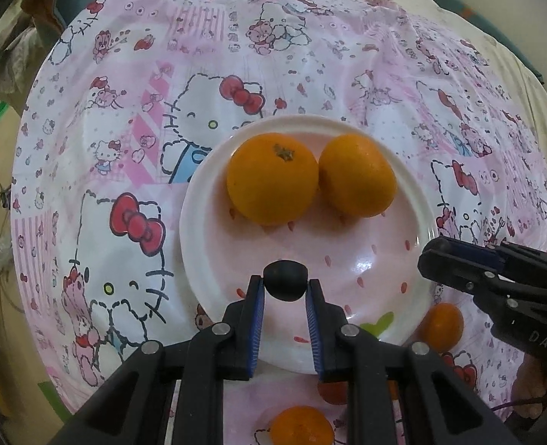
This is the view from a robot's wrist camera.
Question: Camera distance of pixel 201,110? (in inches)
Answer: 7.5 inches

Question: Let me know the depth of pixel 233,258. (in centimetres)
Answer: 15.6 centimetres

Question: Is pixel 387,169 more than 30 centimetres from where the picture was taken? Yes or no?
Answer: No

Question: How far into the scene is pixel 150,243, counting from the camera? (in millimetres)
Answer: 137 millimetres

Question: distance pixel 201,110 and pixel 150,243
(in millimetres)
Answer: 128 millimetres

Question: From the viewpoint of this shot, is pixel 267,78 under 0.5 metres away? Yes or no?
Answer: Yes

